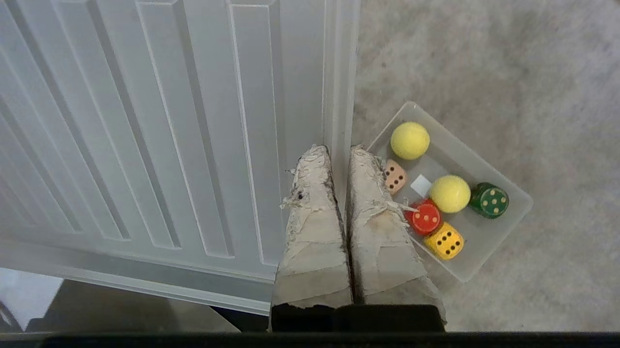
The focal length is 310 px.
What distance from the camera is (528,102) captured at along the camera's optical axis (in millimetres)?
560

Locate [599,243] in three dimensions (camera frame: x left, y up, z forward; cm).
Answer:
(-51.9, -12.1, 55.0)

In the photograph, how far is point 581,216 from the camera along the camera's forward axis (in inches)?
21.73

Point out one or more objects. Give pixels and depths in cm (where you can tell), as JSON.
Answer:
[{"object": "yellow die", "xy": [444, 240], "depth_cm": 51.5}, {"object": "dark green die", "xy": [489, 200], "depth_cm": 51.2}, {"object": "small white sticker", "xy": [421, 184], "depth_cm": 56.4}, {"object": "clear box", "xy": [503, 227]}, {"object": "red die", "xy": [423, 216], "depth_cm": 51.5}, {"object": "beige-pink die", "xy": [395, 176], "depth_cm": 51.8}]

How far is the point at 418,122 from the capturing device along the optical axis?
0.524 m

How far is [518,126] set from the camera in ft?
1.839

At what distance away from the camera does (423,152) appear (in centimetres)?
52.3

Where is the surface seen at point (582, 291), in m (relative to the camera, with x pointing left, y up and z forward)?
(-0.488, -0.207, 0.550)

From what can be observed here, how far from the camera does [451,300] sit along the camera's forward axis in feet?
1.836

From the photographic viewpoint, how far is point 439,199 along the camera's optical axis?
1.705ft

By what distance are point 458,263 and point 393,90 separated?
1.081ft

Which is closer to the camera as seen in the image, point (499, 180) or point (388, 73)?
point (499, 180)

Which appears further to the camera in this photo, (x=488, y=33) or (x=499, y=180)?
(x=488, y=33)

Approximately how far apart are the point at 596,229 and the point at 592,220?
18 millimetres

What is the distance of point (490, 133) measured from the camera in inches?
22.17

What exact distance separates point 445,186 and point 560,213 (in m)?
0.236

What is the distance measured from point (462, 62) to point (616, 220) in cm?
39.4
